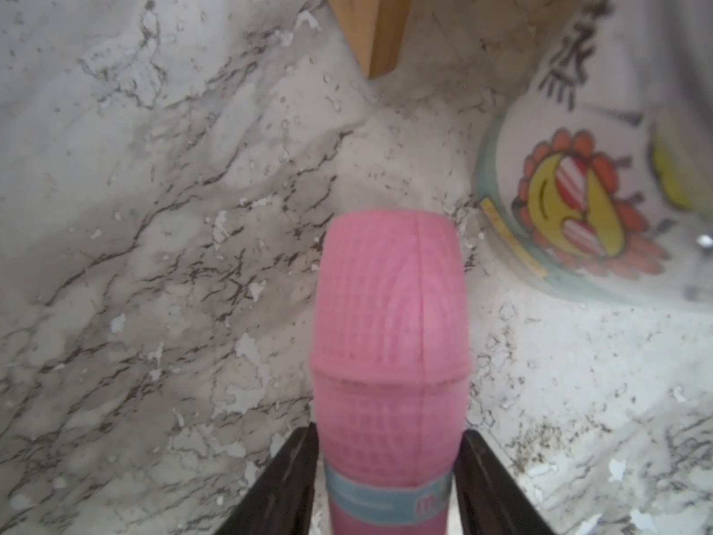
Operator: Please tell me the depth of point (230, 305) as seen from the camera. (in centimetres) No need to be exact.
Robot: 12 centimetres, roughly.
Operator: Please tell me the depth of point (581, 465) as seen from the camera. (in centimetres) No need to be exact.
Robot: 10 centimetres, roughly.
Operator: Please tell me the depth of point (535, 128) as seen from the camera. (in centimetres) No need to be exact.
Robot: 6 centimetres, roughly.
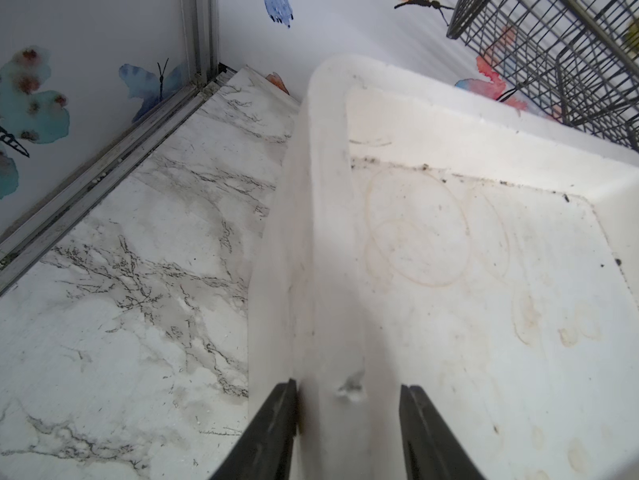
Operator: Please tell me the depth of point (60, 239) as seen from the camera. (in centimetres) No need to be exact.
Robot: 30 centimetres, roughly.
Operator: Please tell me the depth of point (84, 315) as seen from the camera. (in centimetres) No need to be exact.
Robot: 28 centimetres, roughly.
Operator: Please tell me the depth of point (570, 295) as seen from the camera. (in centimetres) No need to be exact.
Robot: 15 centimetres, roughly.
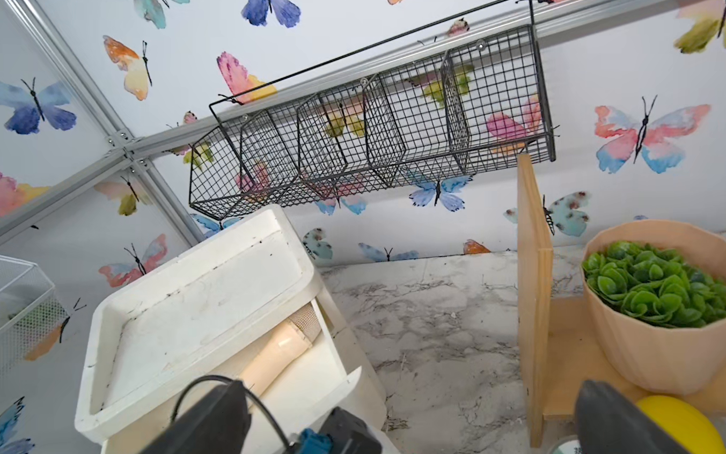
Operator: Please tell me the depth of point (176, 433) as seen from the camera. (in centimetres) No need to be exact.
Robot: 8 centimetres, roughly.
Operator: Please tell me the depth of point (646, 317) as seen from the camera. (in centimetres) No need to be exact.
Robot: 29 centimetres, roughly.
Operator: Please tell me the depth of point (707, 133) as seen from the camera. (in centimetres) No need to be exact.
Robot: 46 centimetres, roughly.
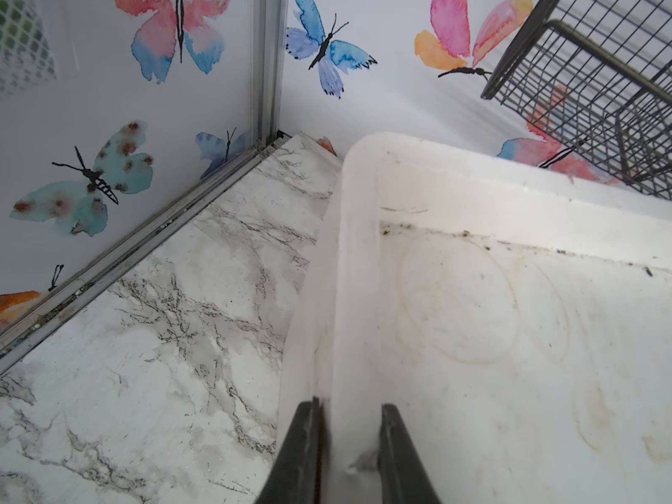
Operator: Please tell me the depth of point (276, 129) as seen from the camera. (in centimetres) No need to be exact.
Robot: 52 centimetres, roughly.
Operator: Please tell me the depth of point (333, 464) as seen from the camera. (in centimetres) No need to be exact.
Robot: 7 centimetres, roughly.
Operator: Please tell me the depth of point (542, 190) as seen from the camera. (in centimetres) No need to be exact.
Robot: 12 centimetres, roughly.
